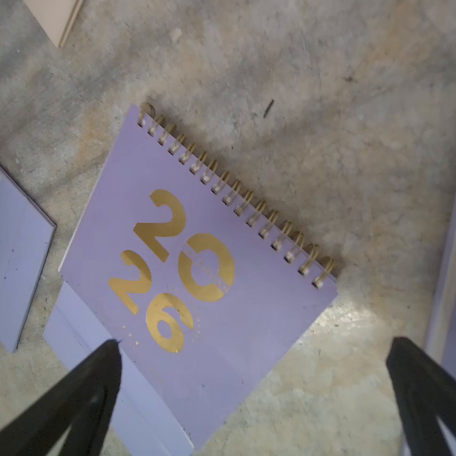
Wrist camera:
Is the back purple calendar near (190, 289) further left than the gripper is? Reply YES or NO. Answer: YES
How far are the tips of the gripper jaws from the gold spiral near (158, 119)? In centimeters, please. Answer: ~13.6 centimeters
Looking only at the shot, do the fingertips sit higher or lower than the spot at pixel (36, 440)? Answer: higher
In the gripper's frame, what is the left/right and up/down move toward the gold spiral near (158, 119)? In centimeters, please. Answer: left 5.9 centimeters, up 5.9 centimeters
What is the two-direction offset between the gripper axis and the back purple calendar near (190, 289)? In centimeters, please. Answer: left 3.8 centimeters, down 2.3 centimeters
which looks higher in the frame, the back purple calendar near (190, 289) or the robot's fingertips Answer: the back purple calendar near (190, 289)
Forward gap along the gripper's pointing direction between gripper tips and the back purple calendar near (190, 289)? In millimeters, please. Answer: ~59 millimeters
